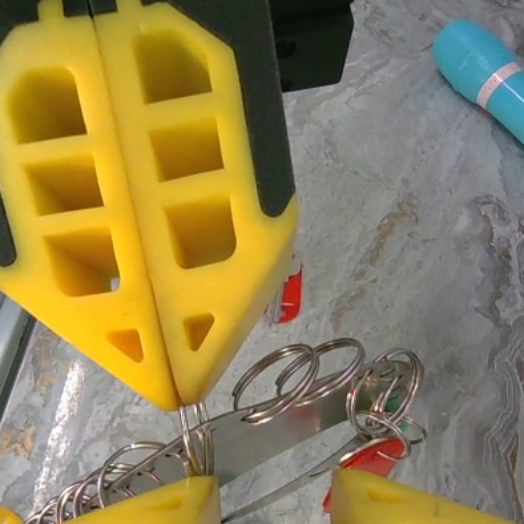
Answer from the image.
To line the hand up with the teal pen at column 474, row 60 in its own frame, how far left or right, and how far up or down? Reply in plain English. Go 15.4 centimeters right and 7.0 centimeters up.
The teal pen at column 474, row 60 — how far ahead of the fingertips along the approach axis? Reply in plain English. 35.9 centimeters.
